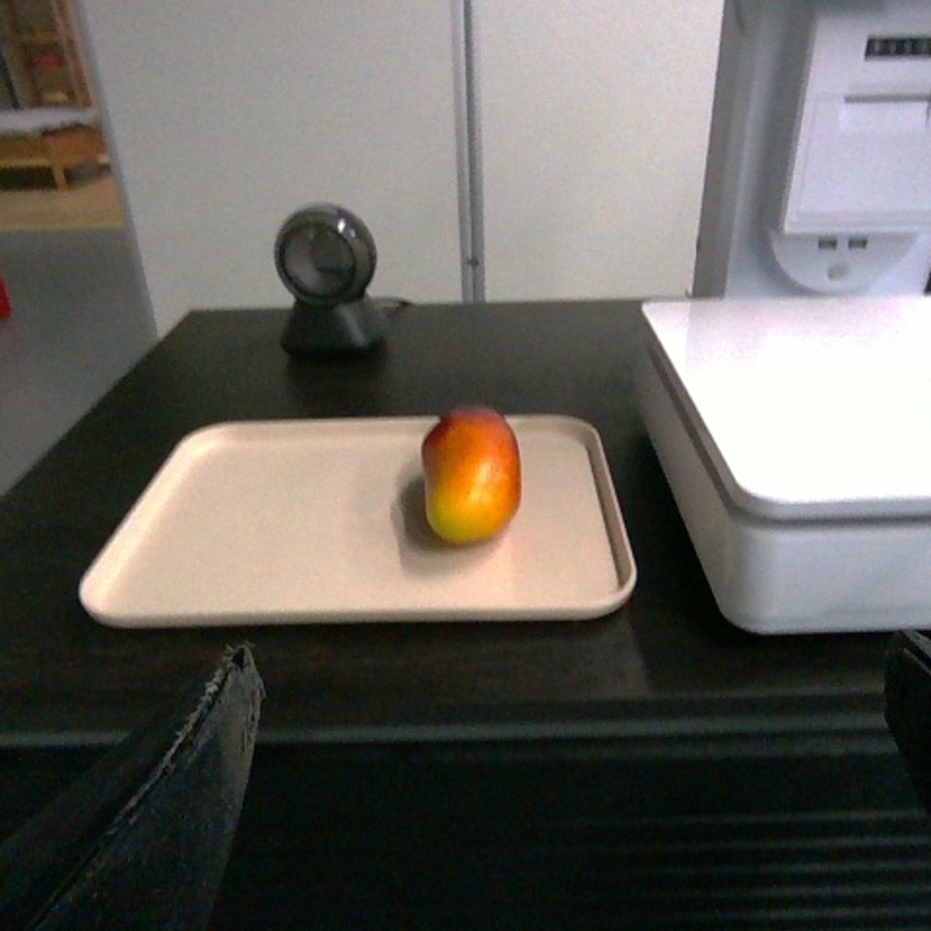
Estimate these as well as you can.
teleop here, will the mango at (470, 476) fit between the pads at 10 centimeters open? yes
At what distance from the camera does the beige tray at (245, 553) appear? 46.6 centimeters
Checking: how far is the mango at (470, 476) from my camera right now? 44.3 centimeters
